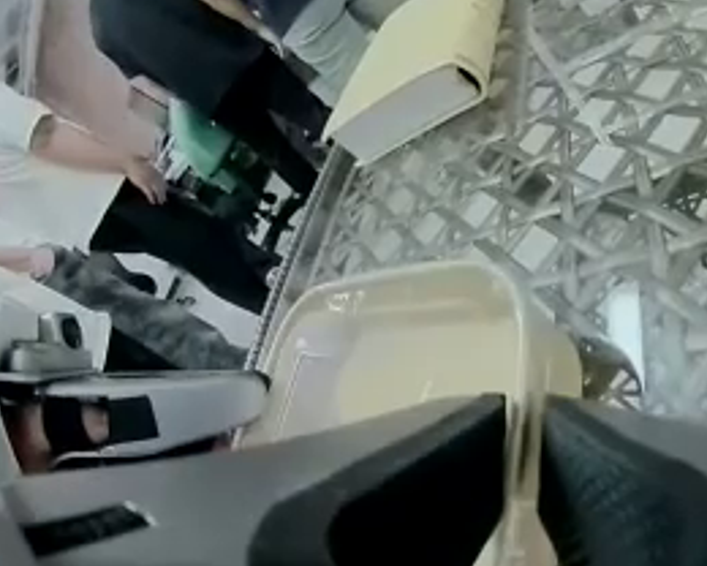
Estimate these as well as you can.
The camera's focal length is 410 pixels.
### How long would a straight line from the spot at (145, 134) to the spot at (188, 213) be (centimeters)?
about 269.0 centimeters

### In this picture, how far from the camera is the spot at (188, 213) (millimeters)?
about 1397 millimeters

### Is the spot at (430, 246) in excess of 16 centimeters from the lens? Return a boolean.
true

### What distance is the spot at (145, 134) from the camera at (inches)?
about 139.2 inches

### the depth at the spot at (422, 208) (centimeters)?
about 29.2 centimeters

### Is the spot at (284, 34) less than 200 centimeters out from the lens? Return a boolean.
true

